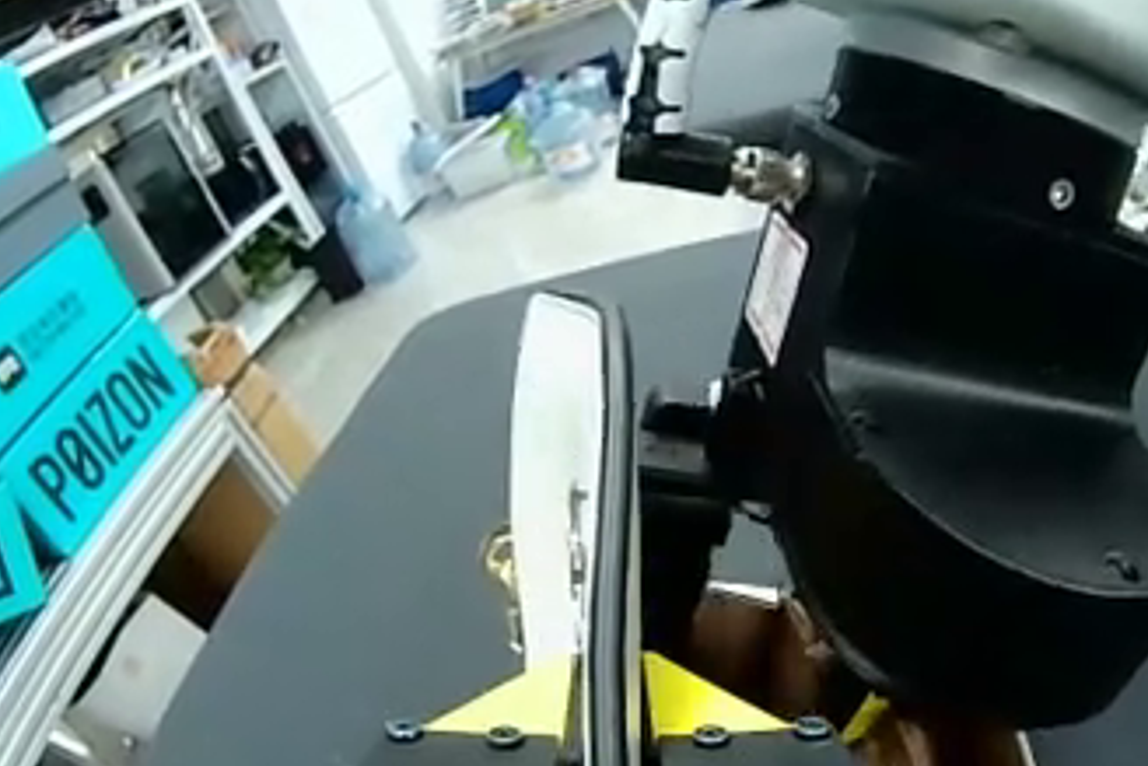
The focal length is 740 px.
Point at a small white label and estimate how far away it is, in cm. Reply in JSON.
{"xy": [785, 253], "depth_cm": 13.7}
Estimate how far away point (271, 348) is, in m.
3.524
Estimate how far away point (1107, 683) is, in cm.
8.7
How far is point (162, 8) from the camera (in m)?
2.651
